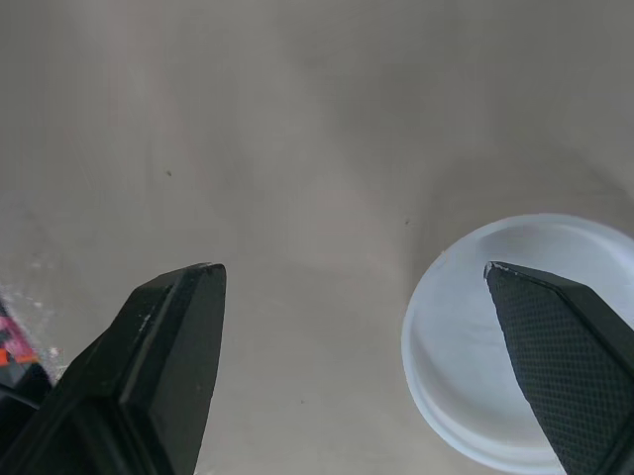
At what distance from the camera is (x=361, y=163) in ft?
0.373

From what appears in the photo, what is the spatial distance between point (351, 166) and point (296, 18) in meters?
0.046

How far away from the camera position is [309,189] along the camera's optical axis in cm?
11.6

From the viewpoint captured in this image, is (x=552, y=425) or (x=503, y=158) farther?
(x=503, y=158)

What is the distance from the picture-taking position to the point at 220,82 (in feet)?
0.388

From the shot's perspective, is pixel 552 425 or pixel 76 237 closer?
pixel 552 425

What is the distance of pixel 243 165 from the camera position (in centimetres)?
11.9

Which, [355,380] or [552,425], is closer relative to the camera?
[552,425]

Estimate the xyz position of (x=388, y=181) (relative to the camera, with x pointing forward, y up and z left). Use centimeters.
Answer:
(11.3, 1.6, -2.0)

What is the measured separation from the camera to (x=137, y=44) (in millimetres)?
121

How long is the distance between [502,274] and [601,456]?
0.043 metres

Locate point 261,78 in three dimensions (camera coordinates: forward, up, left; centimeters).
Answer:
(11.6, 4.8, 1.7)

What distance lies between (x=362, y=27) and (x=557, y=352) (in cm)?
9.6

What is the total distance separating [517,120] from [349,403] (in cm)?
9.5

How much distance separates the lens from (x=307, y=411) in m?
0.120

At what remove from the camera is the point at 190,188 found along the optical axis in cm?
12.2

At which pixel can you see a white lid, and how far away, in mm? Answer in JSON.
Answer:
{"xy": [464, 336], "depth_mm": 107}

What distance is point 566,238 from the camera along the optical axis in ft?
0.338
